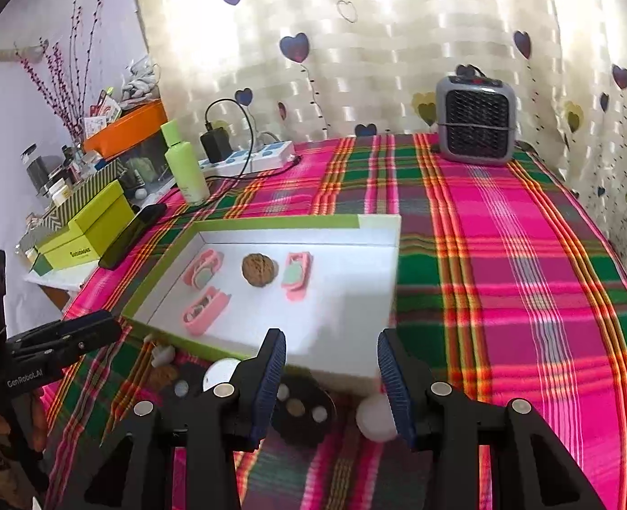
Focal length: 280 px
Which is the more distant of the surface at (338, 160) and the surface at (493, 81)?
the surface at (338, 160)
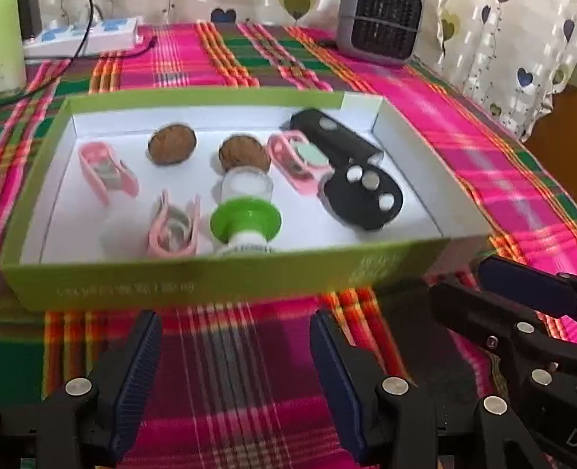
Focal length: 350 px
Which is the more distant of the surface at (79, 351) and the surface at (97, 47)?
the surface at (97, 47)
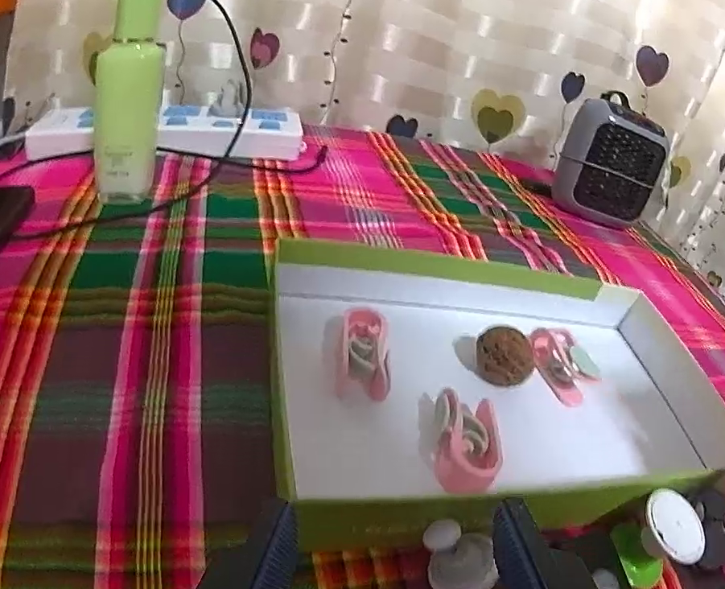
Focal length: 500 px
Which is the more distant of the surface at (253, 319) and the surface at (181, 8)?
the surface at (181, 8)
